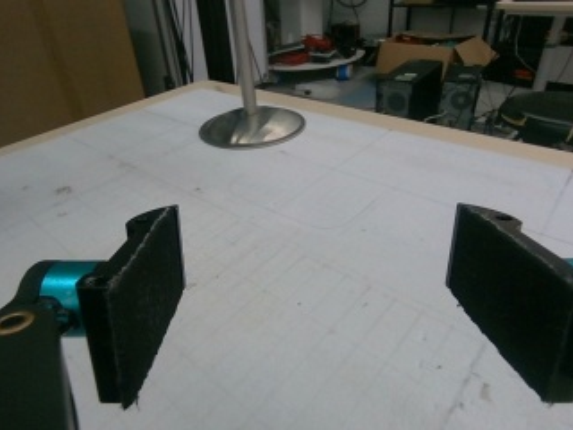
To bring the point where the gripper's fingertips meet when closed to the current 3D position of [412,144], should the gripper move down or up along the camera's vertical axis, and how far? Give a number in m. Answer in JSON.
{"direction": "up", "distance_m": 0.091}

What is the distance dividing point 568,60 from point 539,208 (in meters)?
1.76

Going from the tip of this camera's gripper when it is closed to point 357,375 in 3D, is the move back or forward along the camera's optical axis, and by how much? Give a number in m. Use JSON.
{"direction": "forward", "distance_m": 0.111}

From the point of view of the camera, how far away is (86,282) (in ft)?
0.21

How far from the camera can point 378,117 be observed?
552 millimetres

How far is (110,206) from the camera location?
39.3 cm

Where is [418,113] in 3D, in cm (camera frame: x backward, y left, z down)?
(-179.3, -60.2, -46.3)

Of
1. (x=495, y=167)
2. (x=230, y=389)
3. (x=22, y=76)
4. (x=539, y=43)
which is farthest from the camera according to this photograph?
(x=539, y=43)

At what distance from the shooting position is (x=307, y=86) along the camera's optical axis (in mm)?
2894

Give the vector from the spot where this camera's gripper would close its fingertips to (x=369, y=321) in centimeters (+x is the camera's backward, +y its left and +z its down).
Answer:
(-14.3, -4.9, 6.3)

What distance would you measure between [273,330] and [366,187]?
195 millimetres

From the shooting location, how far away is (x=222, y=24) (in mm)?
1420

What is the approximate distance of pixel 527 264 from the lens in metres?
0.08

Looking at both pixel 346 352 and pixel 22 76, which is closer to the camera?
pixel 346 352

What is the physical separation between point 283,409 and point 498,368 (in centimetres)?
12.4

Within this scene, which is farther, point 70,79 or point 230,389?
point 70,79

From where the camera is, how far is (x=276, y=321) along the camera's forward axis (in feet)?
0.85

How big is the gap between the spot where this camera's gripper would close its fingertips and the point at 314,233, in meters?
0.22

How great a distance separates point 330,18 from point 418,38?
1014mm

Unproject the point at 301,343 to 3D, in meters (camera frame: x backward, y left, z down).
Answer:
(-0.244, -0.009, 0.080)

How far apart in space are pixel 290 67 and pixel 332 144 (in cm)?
264.9

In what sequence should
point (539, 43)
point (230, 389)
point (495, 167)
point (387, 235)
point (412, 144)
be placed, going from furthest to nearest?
1. point (539, 43)
2. point (412, 144)
3. point (495, 167)
4. point (387, 235)
5. point (230, 389)

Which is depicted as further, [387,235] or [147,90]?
[147,90]

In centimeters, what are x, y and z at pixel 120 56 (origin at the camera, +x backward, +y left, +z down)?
(-189.2, 81.9, -78.4)

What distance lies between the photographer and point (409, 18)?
3276mm

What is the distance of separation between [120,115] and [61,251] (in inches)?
14.01

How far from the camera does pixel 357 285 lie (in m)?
0.28
